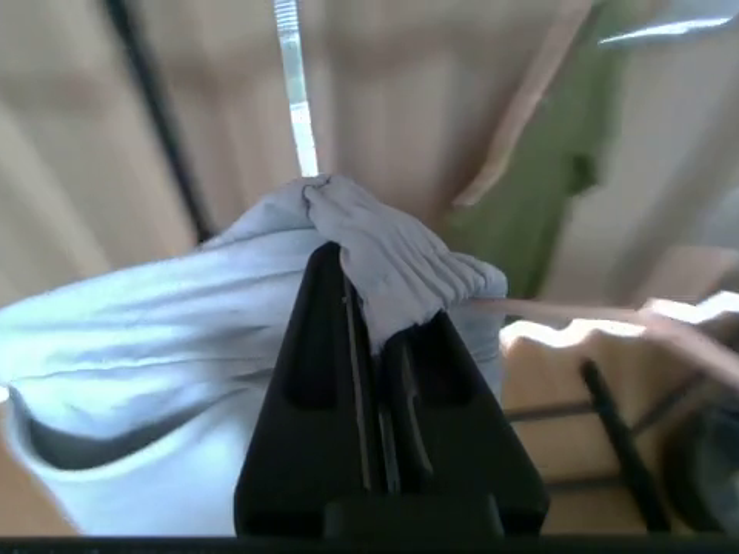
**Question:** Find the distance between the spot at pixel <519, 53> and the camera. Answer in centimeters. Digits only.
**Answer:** 64.5

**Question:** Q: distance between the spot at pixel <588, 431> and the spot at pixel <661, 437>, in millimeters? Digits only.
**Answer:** 154

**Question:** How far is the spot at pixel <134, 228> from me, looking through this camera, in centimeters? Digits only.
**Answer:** 80.6

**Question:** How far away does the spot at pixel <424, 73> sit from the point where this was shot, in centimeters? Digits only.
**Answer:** 65.1

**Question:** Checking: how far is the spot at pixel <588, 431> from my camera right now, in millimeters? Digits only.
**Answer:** 1241

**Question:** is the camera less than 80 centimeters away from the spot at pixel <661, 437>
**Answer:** no

